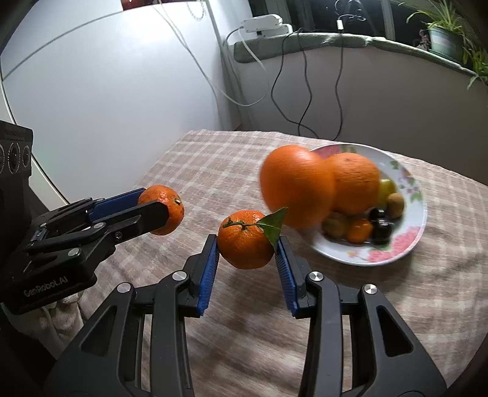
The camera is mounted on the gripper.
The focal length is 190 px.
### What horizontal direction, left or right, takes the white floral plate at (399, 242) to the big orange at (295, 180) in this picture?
left

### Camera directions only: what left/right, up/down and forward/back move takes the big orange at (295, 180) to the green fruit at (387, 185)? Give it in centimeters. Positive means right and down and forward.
12.5, 0.1, 3.6

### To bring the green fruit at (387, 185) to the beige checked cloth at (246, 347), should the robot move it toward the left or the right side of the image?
left

